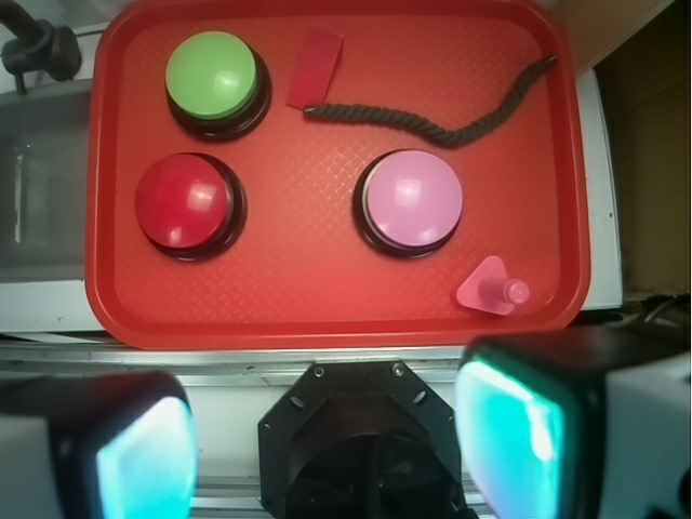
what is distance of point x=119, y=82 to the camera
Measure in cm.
29.4 cm

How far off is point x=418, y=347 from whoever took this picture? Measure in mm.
285 mm

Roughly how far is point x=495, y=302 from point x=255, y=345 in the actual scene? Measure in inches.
7.4 in

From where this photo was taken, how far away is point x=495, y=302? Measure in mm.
272 mm

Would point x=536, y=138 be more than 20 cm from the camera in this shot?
Yes

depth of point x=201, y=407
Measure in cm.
28.3 cm

